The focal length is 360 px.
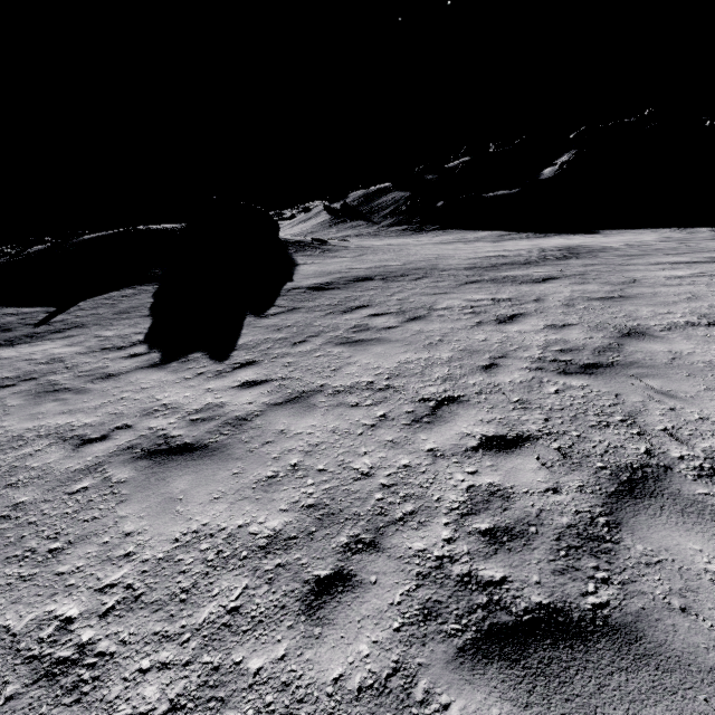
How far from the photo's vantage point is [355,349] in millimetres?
7098

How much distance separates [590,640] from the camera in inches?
82.5

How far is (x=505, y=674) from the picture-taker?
2.00 metres

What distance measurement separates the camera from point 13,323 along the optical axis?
12438mm

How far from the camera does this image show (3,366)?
834 cm

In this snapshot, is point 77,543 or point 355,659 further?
point 77,543

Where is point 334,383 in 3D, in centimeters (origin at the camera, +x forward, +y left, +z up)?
(575, 37, -42)

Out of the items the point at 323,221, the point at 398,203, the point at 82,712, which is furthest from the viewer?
the point at 323,221

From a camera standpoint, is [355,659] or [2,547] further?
[2,547]

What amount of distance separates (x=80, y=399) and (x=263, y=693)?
6196 millimetres

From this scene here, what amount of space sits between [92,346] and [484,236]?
134ft

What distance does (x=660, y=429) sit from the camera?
145 inches

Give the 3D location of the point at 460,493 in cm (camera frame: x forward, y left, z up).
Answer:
(328, -95, -124)

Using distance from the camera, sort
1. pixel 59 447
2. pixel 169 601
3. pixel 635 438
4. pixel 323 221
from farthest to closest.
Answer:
pixel 323 221, pixel 59 447, pixel 635 438, pixel 169 601

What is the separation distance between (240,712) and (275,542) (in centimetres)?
111

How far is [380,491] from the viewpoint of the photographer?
3424 millimetres

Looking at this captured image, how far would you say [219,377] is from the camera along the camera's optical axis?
6660 millimetres

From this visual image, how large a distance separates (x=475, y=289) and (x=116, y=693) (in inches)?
412

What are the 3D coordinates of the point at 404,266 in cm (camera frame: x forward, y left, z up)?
(1608, -214, 409)

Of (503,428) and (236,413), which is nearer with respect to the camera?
(503,428)

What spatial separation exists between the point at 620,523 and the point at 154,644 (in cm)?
348

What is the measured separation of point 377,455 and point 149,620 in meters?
2.33

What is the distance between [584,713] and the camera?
181 cm
